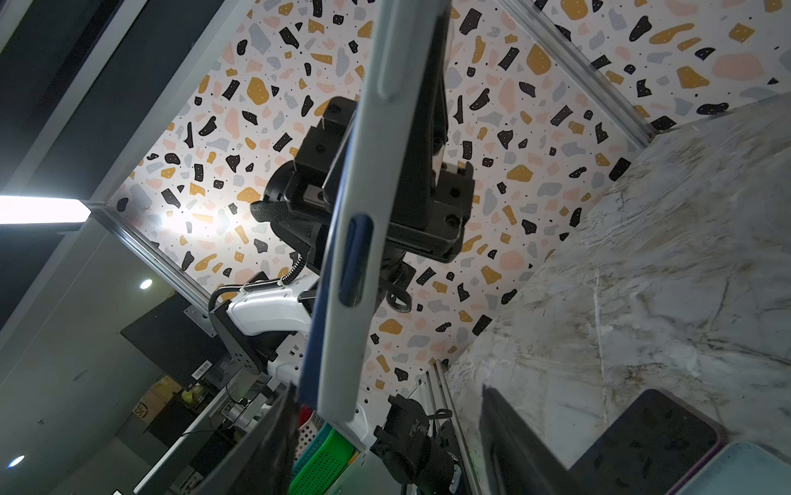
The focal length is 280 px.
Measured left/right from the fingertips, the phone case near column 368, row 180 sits 0.004 meters left.
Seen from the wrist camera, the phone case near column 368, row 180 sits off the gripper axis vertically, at 0.072 meters up.
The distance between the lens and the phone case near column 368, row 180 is 0.059 meters.
